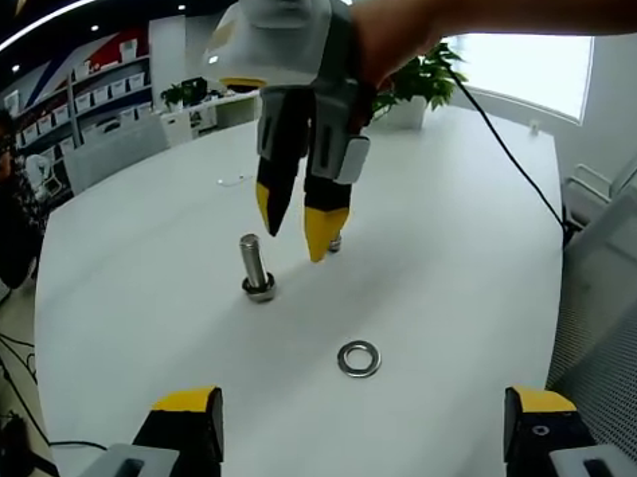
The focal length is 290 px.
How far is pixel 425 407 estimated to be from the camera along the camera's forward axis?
17.4 centimetres

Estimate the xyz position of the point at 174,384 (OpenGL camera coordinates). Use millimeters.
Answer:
(-129, -120, -198)

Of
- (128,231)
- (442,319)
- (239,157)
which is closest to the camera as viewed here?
(442,319)

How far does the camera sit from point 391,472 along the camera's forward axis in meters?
0.135

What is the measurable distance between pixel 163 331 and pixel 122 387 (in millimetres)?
75

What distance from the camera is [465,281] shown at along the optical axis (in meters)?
0.287

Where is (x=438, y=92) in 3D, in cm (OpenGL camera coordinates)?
(39.9, 52.7, -83.9)

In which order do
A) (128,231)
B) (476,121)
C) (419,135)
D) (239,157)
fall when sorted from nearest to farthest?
(128,231)
(239,157)
(419,135)
(476,121)

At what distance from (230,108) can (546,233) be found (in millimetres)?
2907

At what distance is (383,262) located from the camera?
0.323 m

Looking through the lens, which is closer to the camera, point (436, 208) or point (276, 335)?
point (276, 335)

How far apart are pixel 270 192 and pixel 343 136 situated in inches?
3.38

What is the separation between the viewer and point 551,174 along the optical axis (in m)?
0.659

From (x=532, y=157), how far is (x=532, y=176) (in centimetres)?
27.9

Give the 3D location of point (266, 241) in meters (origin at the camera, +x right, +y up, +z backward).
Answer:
(-0.068, -0.003, -0.370)

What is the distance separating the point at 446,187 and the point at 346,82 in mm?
427

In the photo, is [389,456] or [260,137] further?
[260,137]

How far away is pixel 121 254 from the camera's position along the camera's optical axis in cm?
37.1

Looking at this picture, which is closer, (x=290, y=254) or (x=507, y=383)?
(x=507, y=383)

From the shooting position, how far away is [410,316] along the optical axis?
25.2cm

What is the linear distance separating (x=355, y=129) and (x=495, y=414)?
0.234 m

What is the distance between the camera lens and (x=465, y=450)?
138 mm

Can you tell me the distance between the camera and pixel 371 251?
0.341 m
